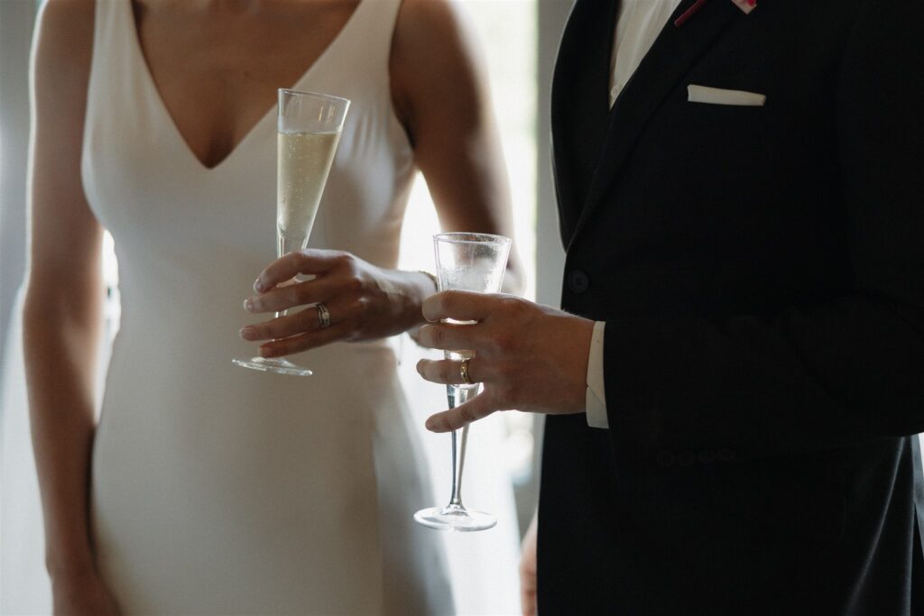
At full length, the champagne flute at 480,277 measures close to 23 centimeters.
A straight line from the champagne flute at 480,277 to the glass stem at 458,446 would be 16 centimeters long.
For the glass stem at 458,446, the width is 1 centimeter.
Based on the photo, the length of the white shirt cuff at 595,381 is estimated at 8 centimeters.
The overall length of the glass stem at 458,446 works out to 9 centimeters.
